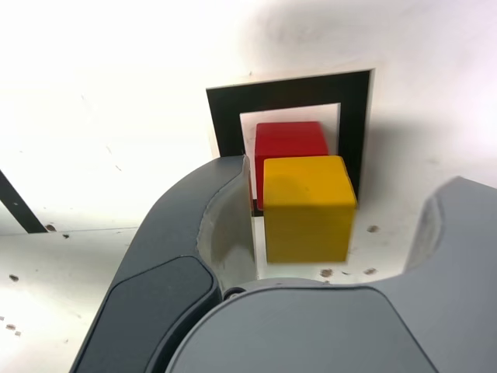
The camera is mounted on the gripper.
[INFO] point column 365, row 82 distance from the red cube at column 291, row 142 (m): 0.058
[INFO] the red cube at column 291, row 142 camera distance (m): 0.172
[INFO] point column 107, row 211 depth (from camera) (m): 0.250
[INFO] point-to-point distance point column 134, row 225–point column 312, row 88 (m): 0.180
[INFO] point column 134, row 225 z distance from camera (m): 0.258
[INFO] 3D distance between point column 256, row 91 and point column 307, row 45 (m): 0.038
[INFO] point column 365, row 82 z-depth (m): 0.178
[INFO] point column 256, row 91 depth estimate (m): 0.184
